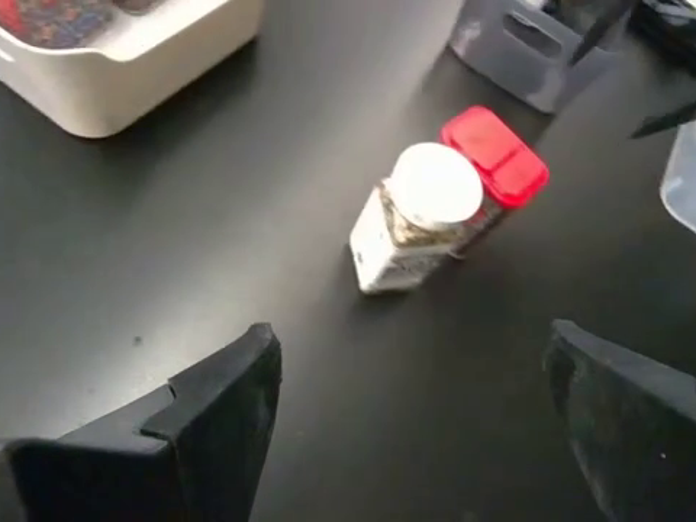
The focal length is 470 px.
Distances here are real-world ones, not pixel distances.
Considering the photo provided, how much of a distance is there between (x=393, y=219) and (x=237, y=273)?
0.113 m

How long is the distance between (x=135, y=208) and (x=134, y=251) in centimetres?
3.0

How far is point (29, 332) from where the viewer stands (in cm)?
26.2

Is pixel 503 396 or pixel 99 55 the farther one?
pixel 503 396

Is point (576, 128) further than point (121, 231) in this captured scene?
Yes

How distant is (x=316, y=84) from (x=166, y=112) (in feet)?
0.384

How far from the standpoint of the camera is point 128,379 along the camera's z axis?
0.263m

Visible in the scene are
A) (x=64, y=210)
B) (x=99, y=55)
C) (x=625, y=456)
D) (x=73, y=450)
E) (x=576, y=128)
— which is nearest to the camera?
(x=73, y=450)

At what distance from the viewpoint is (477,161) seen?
0.276 m

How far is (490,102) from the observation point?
1.370 feet

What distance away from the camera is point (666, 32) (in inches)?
20.19

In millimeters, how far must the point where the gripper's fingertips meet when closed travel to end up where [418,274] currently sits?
186

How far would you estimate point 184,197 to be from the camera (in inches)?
12.34

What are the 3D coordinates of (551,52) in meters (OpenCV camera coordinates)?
(0.167, -0.170, 0.376)

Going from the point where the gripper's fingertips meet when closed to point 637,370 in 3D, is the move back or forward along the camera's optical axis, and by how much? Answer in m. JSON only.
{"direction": "back", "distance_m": 0.033}

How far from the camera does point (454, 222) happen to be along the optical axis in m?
0.229

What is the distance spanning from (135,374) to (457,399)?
19.4cm

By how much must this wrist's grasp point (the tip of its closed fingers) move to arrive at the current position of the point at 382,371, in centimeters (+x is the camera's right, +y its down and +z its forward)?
(0.7, 5.0, 18.8)

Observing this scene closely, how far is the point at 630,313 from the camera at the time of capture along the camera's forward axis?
36.1 centimetres

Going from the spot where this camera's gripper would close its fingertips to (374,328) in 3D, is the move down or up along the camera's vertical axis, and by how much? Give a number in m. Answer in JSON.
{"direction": "down", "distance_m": 0.024}

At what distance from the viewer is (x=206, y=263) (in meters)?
0.299

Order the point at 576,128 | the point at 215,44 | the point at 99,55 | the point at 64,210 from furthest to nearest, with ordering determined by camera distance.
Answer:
the point at 576,128
the point at 215,44
the point at 64,210
the point at 99,55

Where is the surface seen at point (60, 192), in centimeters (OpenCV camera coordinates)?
(-17.8, -4.3, 29.7)

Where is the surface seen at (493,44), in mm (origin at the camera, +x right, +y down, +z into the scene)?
(125, -186, 397)

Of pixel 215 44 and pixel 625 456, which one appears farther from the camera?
pixel 215 44

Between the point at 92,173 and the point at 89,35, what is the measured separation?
109 millimetres

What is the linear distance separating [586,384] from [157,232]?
27.4 cm
